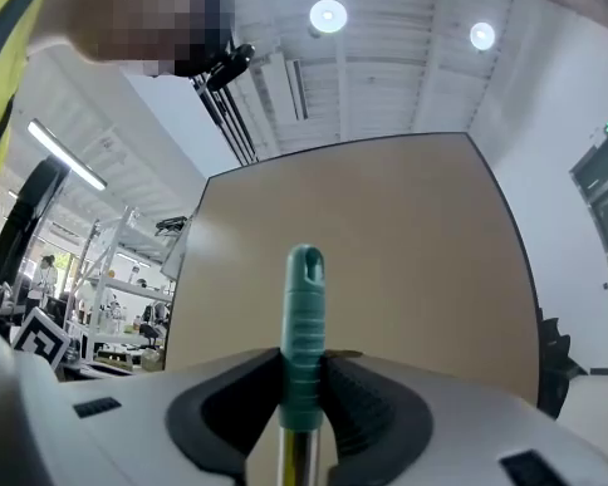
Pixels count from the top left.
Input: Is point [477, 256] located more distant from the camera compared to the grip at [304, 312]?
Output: Yes
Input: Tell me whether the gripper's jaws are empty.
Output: No, they're holding a handle.
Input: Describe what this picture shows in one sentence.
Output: A gripper's dark jaws hold a teal-handled tool with a metal shaft in front of a large tan panel, in a bright workshop-like room with a white ceiling, shelving and people in the background.
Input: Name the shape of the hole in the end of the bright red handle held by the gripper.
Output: The handle is teal, not red; its hole is oval.
